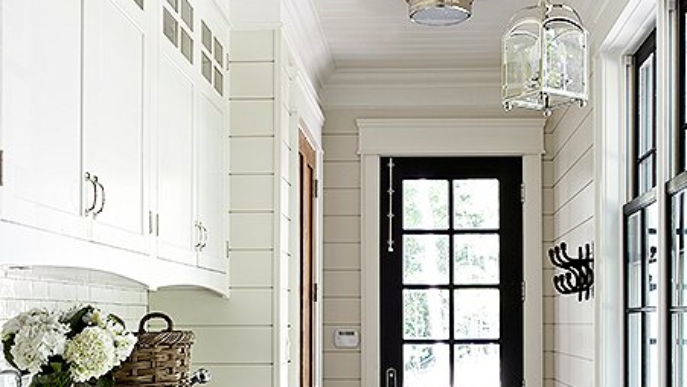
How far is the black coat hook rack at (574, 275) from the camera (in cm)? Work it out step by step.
Edges: (579, 246), (579, 301)
Actual size ~ 24.1 cm
Size in the image = 301 - 246 = 55 px
Focal length ~ 1030 px
Distance from the camera = focal length * actual size / size in the image = 1030 * 24.1 / 55 = 451.3 cm
